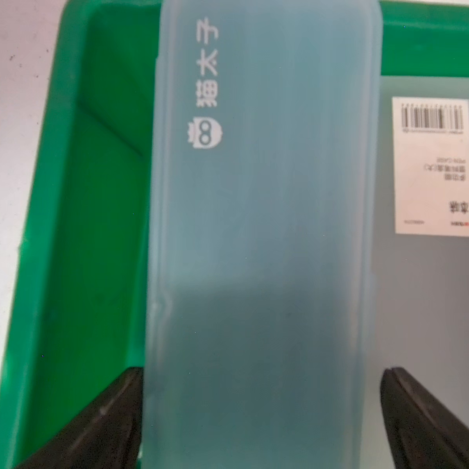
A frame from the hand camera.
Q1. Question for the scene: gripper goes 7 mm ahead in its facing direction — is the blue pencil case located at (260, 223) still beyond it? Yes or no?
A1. Yes

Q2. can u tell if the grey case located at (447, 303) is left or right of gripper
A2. right

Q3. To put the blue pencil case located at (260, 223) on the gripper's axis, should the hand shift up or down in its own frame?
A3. up

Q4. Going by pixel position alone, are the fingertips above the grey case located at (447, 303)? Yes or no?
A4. No

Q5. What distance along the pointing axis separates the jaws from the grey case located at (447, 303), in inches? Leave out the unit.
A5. 1.1

